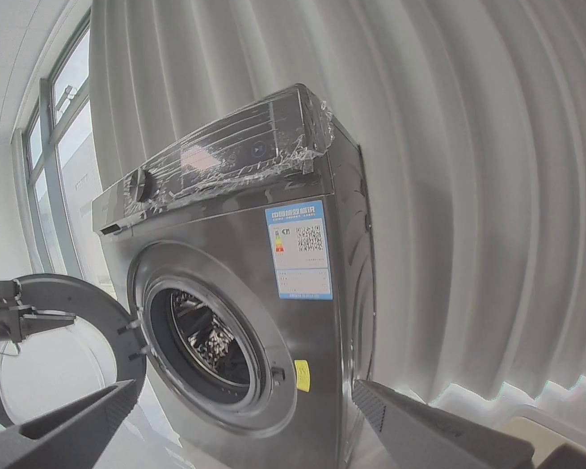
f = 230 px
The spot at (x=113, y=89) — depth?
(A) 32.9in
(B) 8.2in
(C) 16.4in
(A) 32.9in

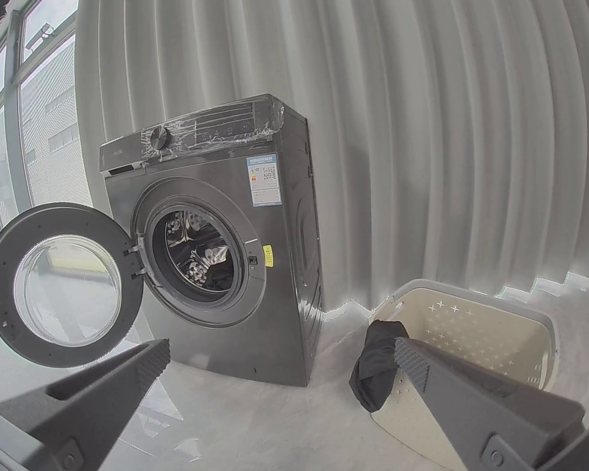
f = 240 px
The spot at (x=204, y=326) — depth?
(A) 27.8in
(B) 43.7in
(A) 27.8in

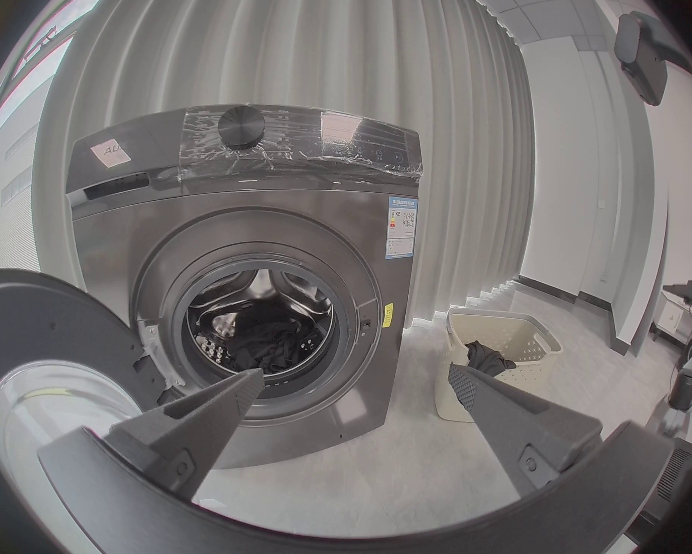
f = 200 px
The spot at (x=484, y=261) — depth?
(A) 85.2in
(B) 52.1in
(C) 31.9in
(B) 52.1in

